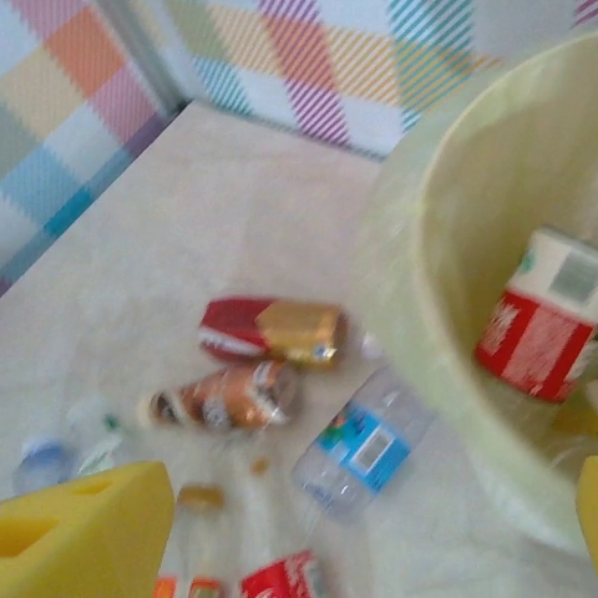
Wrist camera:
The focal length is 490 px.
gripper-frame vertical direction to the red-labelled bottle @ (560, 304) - Down.
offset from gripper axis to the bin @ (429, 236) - 2.6 cm right / 0.3 cm up.
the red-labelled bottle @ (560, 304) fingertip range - 21.4 cm.
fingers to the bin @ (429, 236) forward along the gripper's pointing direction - 13.9 cm.
